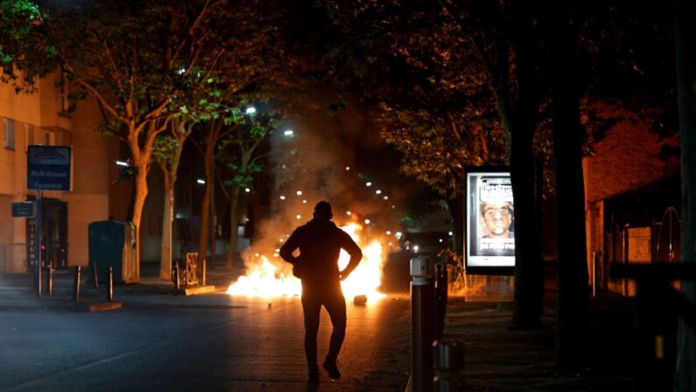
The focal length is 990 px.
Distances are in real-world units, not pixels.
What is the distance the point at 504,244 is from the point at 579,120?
32.9 feet

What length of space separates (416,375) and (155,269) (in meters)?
38.0

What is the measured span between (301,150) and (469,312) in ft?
97.7

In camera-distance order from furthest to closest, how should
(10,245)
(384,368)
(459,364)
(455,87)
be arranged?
(10,245) → (455,87) → (384,368) → (459,364)

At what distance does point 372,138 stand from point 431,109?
12.1 meters

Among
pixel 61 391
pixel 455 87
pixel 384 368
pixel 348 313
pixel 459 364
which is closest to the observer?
pixel 459 364

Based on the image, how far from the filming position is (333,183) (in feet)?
162

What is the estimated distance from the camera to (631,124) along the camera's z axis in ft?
93.9

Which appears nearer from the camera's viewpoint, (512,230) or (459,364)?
(459,364)

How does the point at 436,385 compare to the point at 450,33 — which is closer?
the point at 436,385

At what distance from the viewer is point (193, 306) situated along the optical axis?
2286 cm

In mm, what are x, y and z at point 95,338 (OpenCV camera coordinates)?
(-3753, 2124, 14773)

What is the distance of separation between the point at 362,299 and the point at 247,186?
23.9 m

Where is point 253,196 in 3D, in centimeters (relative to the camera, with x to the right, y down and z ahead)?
(-685, 6, 7194)

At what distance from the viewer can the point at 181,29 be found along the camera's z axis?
29578 millimetres

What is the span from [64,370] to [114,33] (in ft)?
57.9

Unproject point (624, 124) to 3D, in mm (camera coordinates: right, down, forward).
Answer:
(8222, -2108, 29500)

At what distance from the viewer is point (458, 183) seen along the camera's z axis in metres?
33.5

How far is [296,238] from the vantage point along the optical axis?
34.1ft

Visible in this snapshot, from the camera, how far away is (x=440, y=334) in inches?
532

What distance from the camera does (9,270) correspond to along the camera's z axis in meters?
38.5

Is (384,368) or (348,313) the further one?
(348,313)

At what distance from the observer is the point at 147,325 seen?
17.3 m
